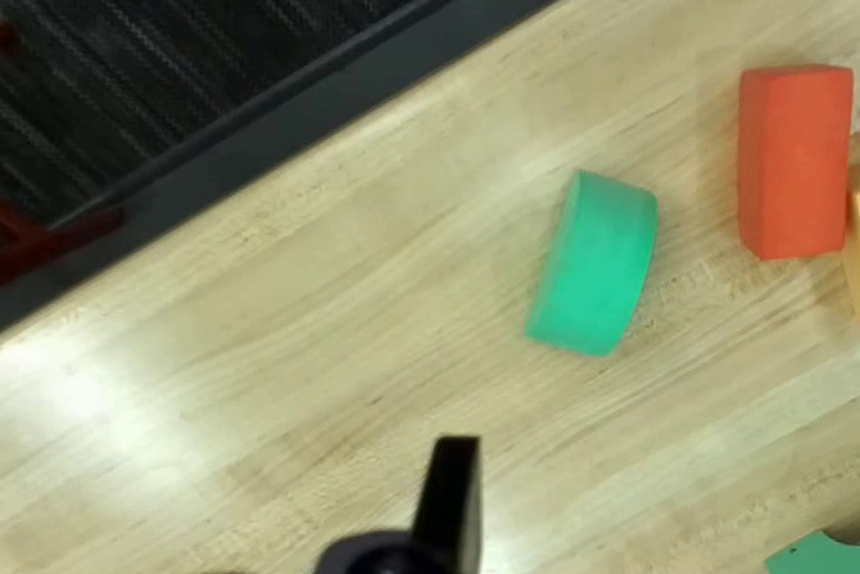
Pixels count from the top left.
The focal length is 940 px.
(1) Given that the red block at pixel <796, 162> won't move, must the green half-round go left or right to reach it?
Solution: right
(2) Is the green half-round narrow enough to be grasped by fingers that can open only to 10 cm?
Solution: Yes.
(3) For moving the green half-round to the red block at pixel <796, 162>, state the direction in the image: up or down.
Solution: up
